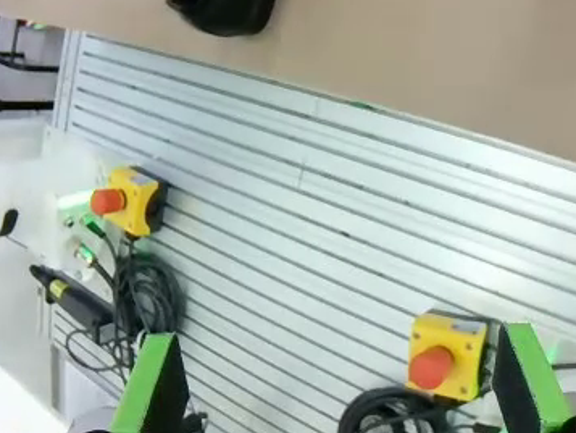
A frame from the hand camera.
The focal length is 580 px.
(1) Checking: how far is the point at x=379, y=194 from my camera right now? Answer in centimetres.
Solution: 65.7 centimetres.
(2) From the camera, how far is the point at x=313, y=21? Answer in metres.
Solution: 0.517 metres.
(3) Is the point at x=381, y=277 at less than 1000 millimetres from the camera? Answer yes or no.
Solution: Yes.
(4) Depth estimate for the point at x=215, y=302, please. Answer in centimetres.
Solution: 82.4 centimetres.
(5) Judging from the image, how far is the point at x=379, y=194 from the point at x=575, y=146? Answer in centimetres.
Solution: 27.6 centimetres.
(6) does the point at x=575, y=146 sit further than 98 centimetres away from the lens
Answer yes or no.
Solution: No.
